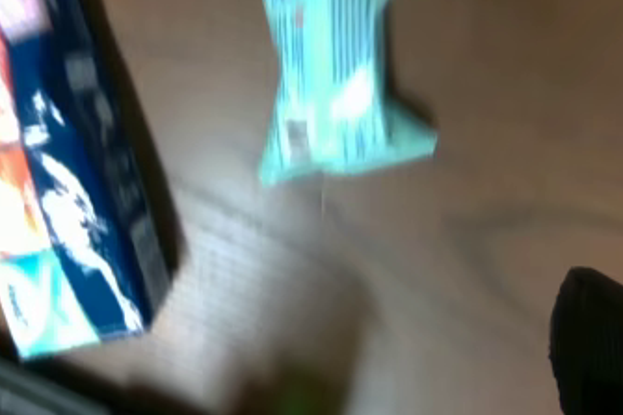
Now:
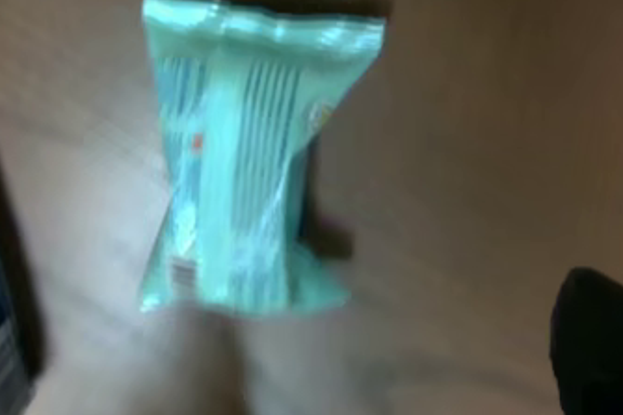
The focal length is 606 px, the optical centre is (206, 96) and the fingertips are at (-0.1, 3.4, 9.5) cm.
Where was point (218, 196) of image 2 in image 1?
[319, 59]
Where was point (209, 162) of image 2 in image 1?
[309, 32]
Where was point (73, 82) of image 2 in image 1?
[187, 8]
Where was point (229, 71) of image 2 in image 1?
out of view
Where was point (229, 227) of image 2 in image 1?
[332, 83]
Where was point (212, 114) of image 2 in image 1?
out of view
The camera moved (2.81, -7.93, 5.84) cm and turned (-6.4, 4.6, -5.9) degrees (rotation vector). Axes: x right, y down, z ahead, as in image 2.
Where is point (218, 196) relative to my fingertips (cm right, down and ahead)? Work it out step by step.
Match in image 1: (319, 59)
Lens distortion: small
Without the rotation = (319, 59) rotated by (6.4, -4.6, 5.9) degrees = (277, 1)
Disparity in y = 1 - 196 = -195 px
Pixels from centre = 1 - 96 = -95 px
Depth = (focal length * move down - pixels from centre * move ahead) / disparity = (606 * (-7.93) - (-95) * 5.84) / (-195) = (-4805.58 - (-554.8)) / (-195) = -4250.78 / (-195) = 21.8 cm
Right of the camera = (x - centre x) * depth / focal length = (218 - 206) * 21.8 / 606 = 0.4 cm
Down from the camera = (y - centre y) * depth / focal length = (196 - 96) * 21.8 / 606 = 3.6 cm
From the fingertips = (right, down, depth) - fingertips = (0.4, 3.6, 21.8) - (-0.1, 3.4, 9.5) = (0.5, 0.2, 12.3) cm
If I closed now, would that point be between the fingertips? no
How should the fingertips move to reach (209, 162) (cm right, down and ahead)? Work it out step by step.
Match in image 1: (309, 32)
Lens distortion: small
Without the rotation = (309, 32) rotated by (6.4, -4.6, 5.9) degrees = (270, -28)
Disparity in y = -28 - 162 = -190 px
Pixels from centre = -28 - 96 = -124 px
Depth = (focal length * move down - pixels from centre * move ahead) / disparity = (606 * (-7.93) - (-124) * 5.84) / (-190) = (-4805.58 - (-724.16)) / (-190) = -4081.42 / (-190) = 21.5 cm
Right of the camera = (x - centre x) * depth / focal length = (209 - 206) * 21.5 / 606 = 0.1 cm
Down from the camera = (y - centre y) * depth / focal length = (162 - 96) * 21.5 / 606 = 2.3 cm
From the fingertips = (right, down, depth) - fingertips = (0.1, 2.3, 21.5) - (-0.1, 3.4, 9.5) = (0.2, -1.1, 12.0) cm
If I closed now, would that point be between the fingertips? no
